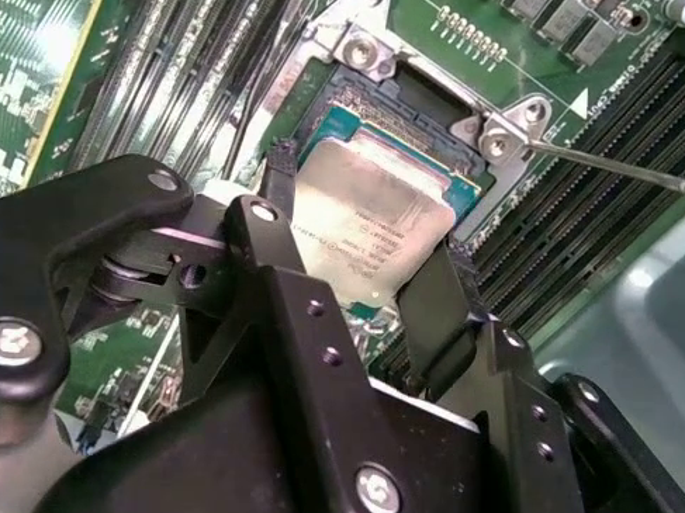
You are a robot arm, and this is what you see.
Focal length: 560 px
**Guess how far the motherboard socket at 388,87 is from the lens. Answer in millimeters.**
The depth of the motherboard socket at 388,87 is 151 millimeters.

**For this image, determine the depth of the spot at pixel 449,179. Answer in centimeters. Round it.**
The distance between the lens and the spot at pixel 449,179 is 15 centimeters.

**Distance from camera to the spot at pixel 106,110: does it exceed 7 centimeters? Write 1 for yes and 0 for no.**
1

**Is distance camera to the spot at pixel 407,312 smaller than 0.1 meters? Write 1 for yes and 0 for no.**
0

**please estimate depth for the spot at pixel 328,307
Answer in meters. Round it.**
Relative to the camera, the spot at pixel 328,307 sits at a depth of 0.09 meters.

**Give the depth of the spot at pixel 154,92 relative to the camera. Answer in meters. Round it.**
The range from the camera to the spot at pixel 154,92 is 0.15 meters.

